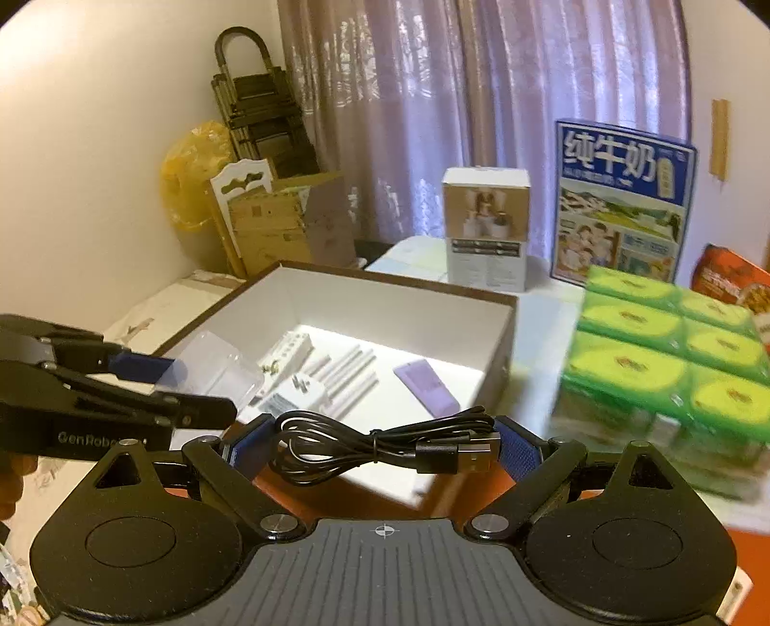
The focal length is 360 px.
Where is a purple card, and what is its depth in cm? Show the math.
Location: (418, 374)
Edges: (417, 398), (439, 378)
Apparent size = √((439 - 417)² + (398 - 378)²) = 30 px
Physical size ≈ 3.4 cm
Distance = focal length · physical size / apparent size = 360 · 3.4 / 30 = 40.8 cm
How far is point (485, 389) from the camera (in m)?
0.284
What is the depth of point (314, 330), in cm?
55.3
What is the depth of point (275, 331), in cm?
53.3
